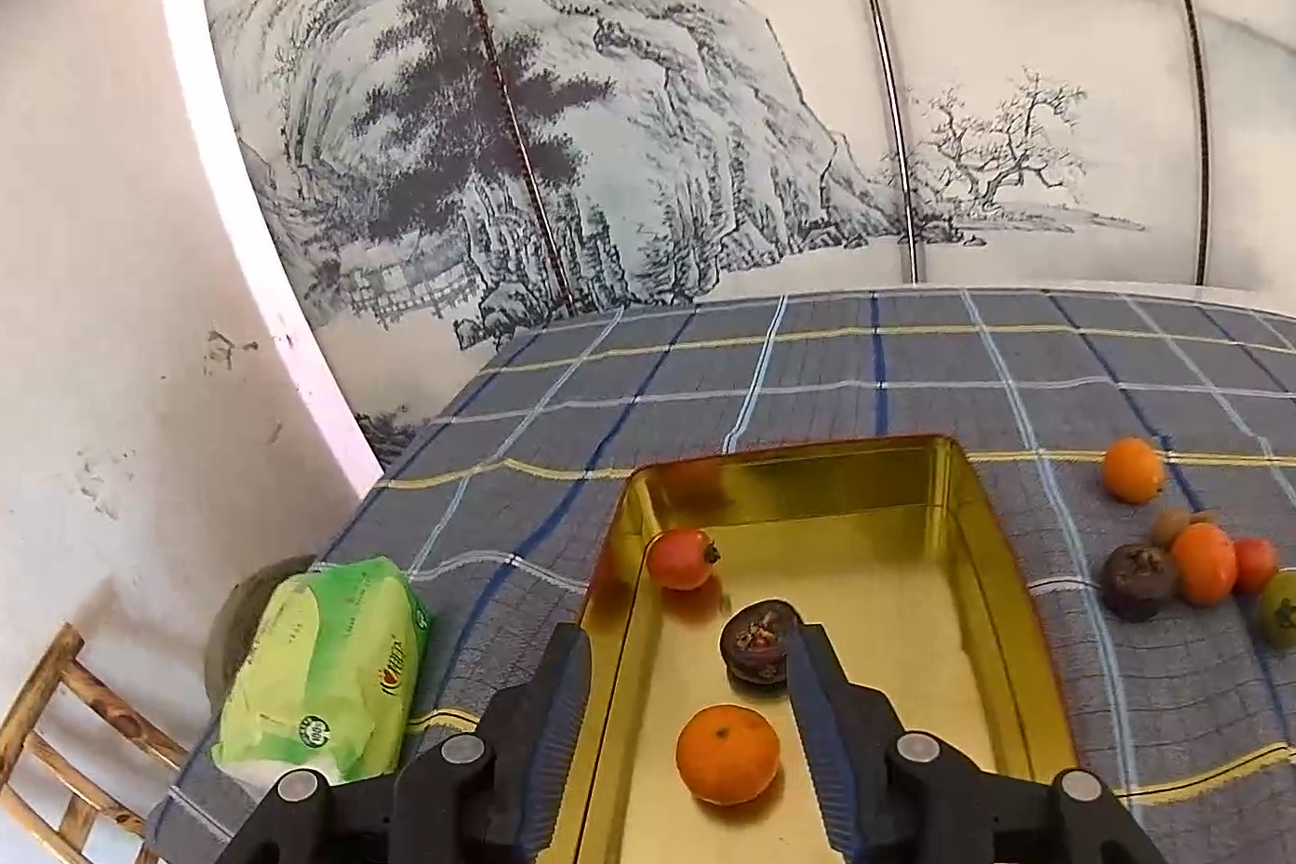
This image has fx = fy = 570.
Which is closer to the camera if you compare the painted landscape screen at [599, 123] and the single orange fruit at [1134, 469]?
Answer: The single orange fruit is the nearer one.
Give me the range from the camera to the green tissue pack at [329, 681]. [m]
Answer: It's about 0.218 m away.
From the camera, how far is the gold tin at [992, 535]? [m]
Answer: 0.222 m from the camera.
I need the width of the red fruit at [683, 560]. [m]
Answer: 0.037 m wide.
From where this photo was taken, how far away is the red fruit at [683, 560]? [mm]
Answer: 280 mm from the camera.
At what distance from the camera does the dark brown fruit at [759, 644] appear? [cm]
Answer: Roughly 23.5 cm.
